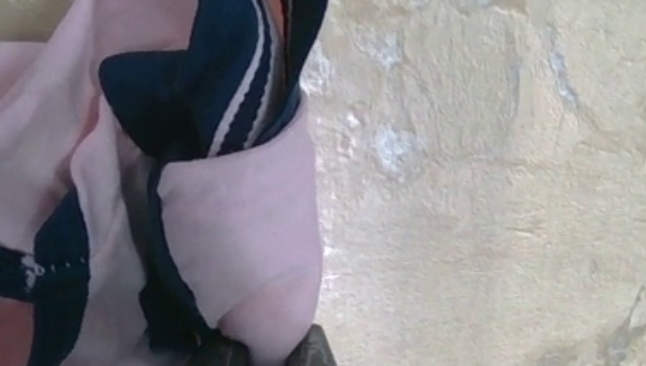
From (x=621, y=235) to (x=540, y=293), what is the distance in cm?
2.7

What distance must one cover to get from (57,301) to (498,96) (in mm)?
102

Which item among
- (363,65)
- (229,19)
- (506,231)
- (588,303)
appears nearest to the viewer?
(229,19)

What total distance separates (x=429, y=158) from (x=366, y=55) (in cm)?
2.9

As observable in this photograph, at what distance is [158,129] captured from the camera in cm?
11.9

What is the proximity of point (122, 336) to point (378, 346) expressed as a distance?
0.07 m

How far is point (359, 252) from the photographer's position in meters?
0.17

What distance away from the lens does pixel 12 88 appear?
12.0 cm

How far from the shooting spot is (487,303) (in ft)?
0.62

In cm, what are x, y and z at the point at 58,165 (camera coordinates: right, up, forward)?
(-4.4, 0.3, 12.3)

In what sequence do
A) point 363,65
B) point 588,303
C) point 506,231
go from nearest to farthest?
point 363,65
point 506,231
point 588,303

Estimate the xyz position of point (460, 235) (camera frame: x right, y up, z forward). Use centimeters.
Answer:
(3.3, -1.3, 17.7)

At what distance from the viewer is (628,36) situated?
17.4 centimetres

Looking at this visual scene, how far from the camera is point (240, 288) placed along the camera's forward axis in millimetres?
117

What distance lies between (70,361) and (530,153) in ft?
0.37

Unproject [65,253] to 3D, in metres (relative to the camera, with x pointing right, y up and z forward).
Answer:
(-0.044, -0.012, 0.125)

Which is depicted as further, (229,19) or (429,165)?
(429,165)

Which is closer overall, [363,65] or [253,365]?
[253,365]

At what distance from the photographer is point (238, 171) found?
0.11 m

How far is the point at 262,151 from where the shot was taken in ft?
0.36

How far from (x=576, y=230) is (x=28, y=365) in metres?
0.14

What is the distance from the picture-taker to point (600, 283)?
0.659 ft

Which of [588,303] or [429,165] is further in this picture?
[588,303]
